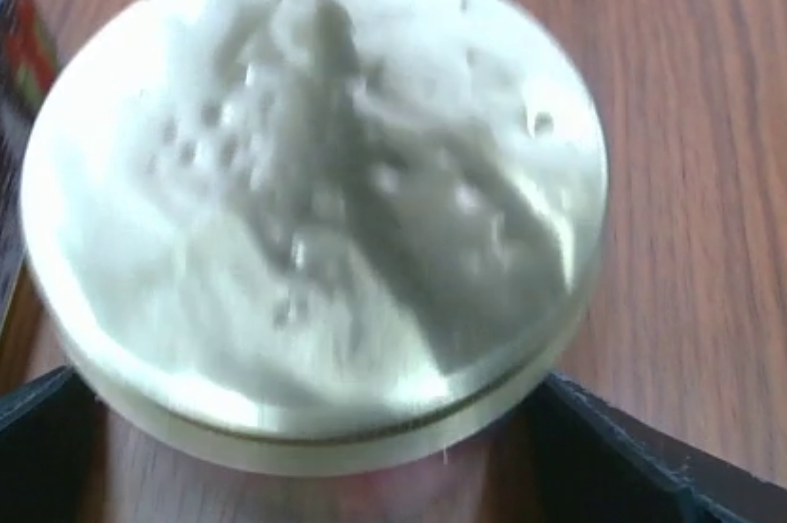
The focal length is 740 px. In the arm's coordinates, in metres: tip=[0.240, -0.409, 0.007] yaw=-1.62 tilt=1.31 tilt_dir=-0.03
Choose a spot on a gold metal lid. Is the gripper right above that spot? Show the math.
Gold metal lid: at (321, 184)
Spot straight below the gripper: (309, 387)
Error right in the image ~ 0.007 m
Error up in the image ~ 0.007 m
Image right, in the arm's axes = (cos(yaw), sin(yaw)) = (cos(-1.62), sin(-1.62)) = (-0.049, -0.999)
Image up, in the arm's axes = (-sin(yaw), cos(yaw)) = (0.999, -0.049)
Move = error right * image right + error up * image up = 0.007 * (-0.049, -0.999) + 0.007 * (0.999, -0.049) = (0.007, -0.007) m
Target = tip + move = (0.240, -0.409) + (0.007, -0.007) = (0.247, -0.416) m
Length of the move = sqrt(0.007**2 + (-0.007)**2) = 0.010 m
Lined up (within 0.02 m)? 0.010 < 0.02, so yes
